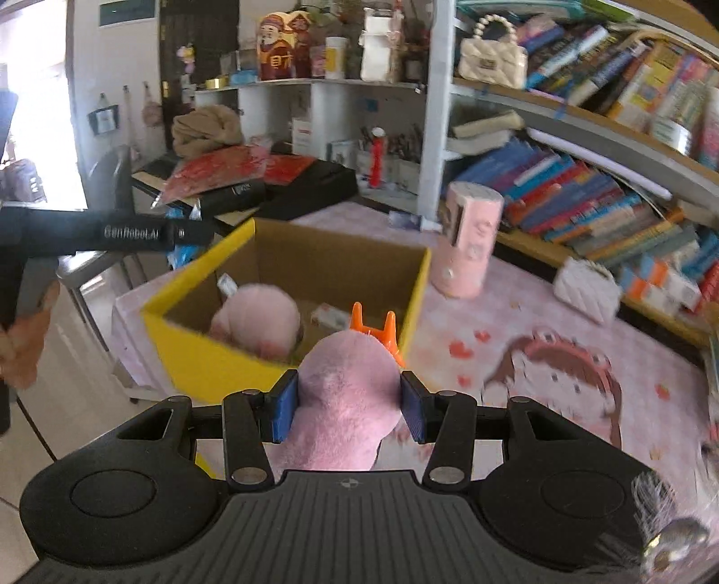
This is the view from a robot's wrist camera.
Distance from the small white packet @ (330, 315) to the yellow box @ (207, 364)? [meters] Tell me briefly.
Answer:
Close to 0.191 meters.
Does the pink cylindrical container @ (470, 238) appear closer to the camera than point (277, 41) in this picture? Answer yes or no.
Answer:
Yes
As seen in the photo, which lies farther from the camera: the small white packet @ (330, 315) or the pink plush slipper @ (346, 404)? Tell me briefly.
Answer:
That's the small white packet.
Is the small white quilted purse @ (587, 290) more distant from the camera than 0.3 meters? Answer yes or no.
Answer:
Yes
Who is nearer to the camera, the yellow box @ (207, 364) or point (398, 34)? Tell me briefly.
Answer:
The closer one is the yellow box @ (207, 364).
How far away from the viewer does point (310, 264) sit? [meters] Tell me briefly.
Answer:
Approximately 0.434 meters.
